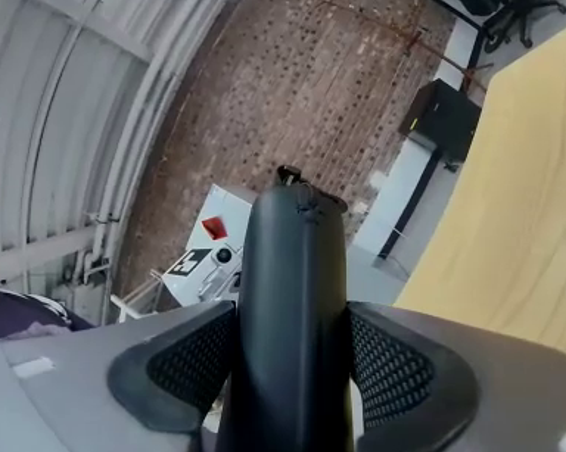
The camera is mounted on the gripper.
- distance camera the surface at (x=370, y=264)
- ~5 ft
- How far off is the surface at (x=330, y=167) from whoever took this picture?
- ~6 ft
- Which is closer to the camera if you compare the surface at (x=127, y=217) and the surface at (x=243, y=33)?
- The surface at (x=243, y=33)
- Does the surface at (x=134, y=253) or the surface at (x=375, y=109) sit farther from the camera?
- The surface at (x=134, y=253)
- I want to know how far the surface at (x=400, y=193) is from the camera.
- ~6 ft
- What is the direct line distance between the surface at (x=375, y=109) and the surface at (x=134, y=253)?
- ~10 ft
